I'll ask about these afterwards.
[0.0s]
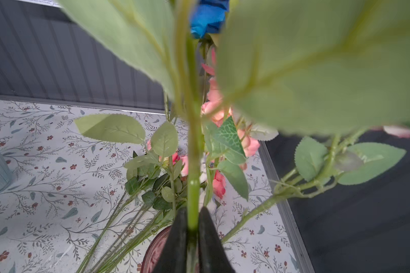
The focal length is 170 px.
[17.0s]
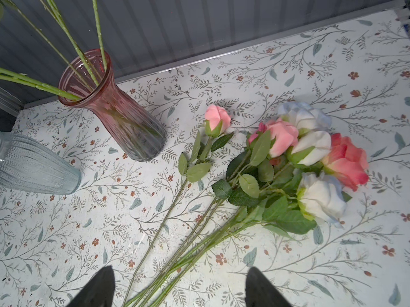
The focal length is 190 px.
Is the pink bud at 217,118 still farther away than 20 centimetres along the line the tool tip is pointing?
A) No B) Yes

B)

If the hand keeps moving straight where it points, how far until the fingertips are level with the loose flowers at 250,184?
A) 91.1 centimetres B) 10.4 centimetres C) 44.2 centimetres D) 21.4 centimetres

D)

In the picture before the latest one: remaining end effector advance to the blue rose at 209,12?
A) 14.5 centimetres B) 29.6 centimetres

A)

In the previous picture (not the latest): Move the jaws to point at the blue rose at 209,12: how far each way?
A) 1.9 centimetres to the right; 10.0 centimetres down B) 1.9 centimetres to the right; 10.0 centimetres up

B)

